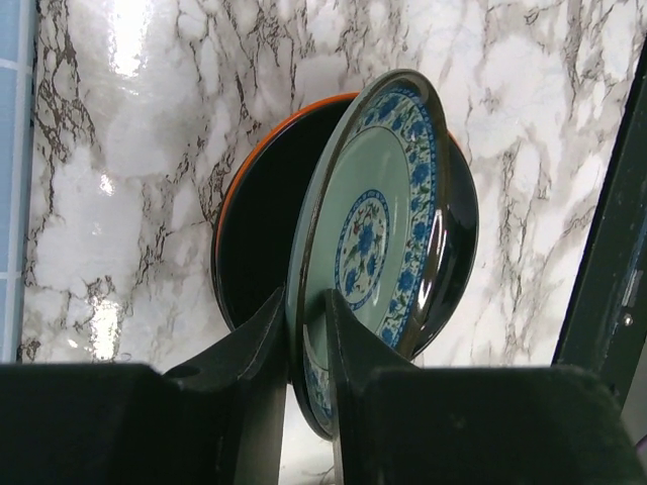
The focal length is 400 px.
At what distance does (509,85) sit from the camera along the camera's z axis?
0.26m

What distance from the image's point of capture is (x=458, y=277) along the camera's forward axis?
231 millimetres

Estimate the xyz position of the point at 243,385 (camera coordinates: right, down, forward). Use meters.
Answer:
(-0.014, 0.023, 0.064)

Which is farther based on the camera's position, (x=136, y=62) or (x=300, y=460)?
(x=300, y=460)

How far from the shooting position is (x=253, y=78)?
19.3 cm

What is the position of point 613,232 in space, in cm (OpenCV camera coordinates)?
(25.3, -1.3, 34.5)

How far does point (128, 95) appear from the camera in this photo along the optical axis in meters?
0.17

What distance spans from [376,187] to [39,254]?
0.15 meters

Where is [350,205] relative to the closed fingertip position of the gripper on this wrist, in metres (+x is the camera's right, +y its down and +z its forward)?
(0.016, -0.036, 0.014)

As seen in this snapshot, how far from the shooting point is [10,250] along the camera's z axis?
0.16 metres

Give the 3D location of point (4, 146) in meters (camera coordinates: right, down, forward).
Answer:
(-0.127, -0.040, 0.154)

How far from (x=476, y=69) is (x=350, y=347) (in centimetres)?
22.5

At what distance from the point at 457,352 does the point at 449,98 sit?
0.588 ft

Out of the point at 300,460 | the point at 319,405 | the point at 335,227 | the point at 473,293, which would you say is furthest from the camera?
the point at 473,293

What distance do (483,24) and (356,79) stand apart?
0.316 feet

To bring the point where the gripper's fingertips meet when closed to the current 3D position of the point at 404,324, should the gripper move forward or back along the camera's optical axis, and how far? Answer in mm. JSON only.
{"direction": "forward", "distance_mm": 55}

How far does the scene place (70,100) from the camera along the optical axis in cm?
16.5

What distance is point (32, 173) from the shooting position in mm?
165

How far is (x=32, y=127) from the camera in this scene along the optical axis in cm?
16.2

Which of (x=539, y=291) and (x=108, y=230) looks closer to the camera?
(x=108, y=230)

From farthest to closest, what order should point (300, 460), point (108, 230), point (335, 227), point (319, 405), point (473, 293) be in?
point (473, 293)
point (300, 460)
point (108, 230)
point (335, 227)
point (319, 405)

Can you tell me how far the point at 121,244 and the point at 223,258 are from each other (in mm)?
56

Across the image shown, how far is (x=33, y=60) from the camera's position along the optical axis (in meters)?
0.16

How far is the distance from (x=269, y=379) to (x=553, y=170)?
0.29 metres

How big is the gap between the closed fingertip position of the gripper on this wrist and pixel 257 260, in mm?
40

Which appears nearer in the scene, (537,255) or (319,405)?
(319,405)

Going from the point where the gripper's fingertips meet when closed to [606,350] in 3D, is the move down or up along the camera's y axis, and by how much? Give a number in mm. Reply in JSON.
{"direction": "down", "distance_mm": 79}
